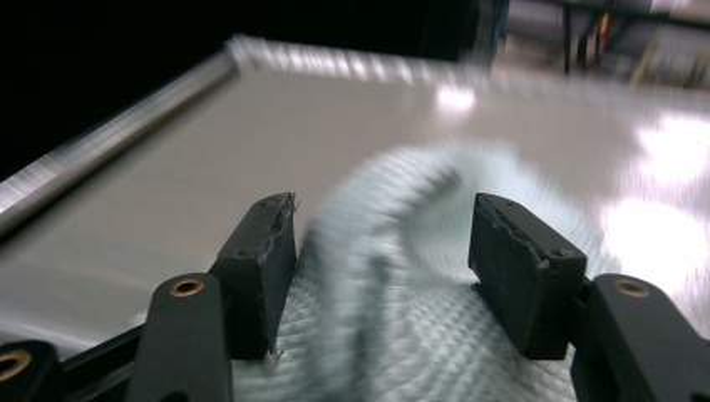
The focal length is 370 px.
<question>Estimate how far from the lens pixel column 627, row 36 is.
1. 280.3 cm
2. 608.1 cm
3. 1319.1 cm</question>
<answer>1.</answer>
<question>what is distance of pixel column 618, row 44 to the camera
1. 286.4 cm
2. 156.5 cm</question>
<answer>1.</answer>
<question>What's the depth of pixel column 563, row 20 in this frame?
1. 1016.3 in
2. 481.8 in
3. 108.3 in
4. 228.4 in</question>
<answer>3.</answer>
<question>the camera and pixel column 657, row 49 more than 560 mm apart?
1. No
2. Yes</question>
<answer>2.</answer>
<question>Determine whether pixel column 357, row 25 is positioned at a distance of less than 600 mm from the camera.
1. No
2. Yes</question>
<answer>1.</answer>
